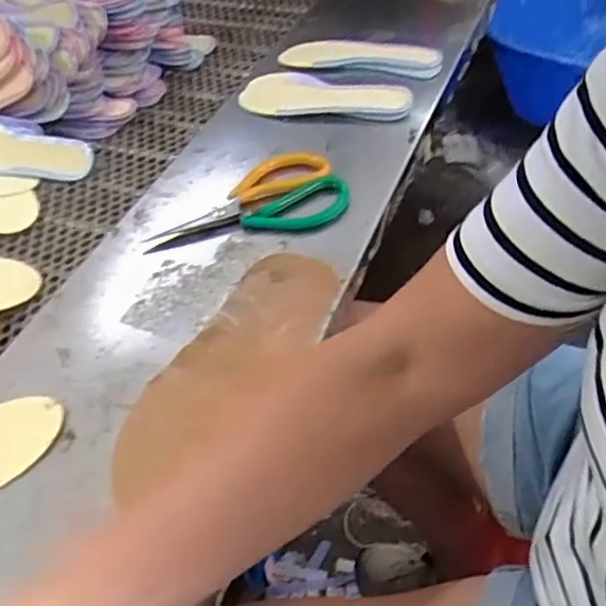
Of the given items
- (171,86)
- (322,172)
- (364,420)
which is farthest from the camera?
(171,86)

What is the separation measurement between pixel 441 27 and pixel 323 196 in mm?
357

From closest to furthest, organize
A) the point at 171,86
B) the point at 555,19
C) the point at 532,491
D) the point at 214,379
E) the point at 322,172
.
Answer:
the point at 214,379 → the point at 532,491 → the point at 322,172 → the point at 171,86 → the point at 555,19

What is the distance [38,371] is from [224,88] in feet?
1.500

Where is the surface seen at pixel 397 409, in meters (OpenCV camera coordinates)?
(0.049, 0.055, 0.325)

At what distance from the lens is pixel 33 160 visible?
682 mm

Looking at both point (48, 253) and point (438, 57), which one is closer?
point (48, 253)

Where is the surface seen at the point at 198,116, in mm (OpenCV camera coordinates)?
(-126, -226, 753)

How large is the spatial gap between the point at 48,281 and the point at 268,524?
0.362m

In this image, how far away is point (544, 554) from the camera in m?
0.438

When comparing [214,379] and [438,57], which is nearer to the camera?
[214,379]

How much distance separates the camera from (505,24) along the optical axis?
1.055 meters

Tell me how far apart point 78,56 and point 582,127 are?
61.0 centimetres

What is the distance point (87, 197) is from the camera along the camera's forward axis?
26.17 inches

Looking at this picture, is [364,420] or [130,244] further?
[130,244]

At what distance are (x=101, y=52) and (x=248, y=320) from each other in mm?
439

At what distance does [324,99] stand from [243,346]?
1.091ft

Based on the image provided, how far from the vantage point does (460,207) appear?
1666 millimetres

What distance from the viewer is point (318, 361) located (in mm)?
338

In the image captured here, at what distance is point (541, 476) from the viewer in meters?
0.524

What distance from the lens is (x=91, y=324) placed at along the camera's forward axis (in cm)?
51.2

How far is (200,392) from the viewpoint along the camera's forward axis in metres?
0.439

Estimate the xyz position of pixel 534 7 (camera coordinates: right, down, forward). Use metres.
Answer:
(0.408, -0.519, 1.096)
